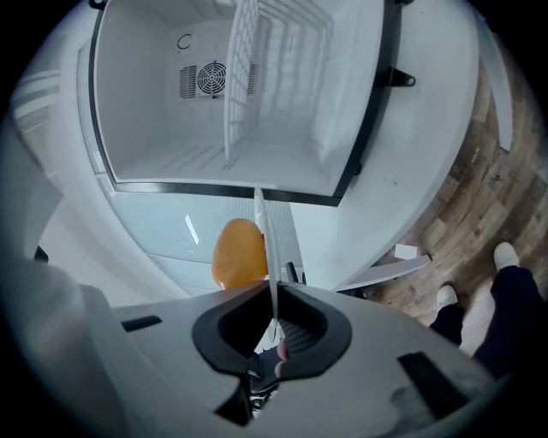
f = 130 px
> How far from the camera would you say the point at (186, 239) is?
106.3 centimeters
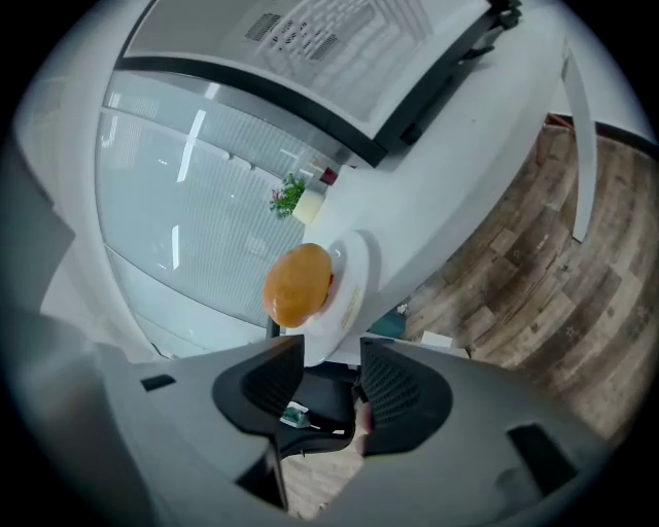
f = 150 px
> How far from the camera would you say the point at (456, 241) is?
9.0 centimeters
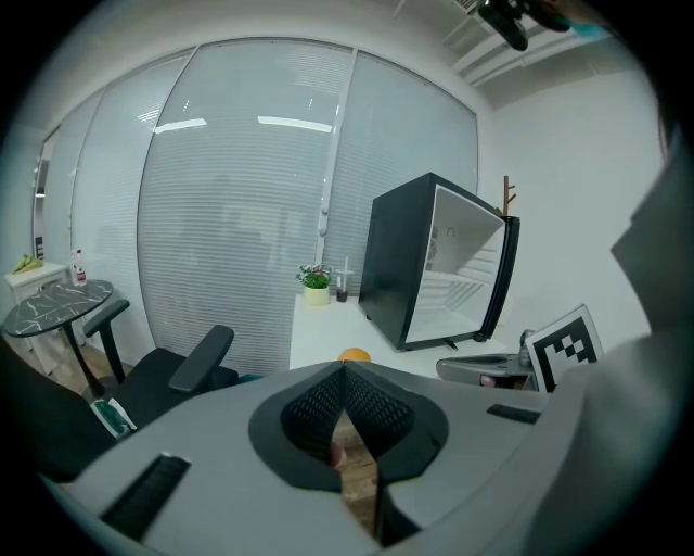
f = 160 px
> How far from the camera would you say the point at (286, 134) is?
63.1 centimeters
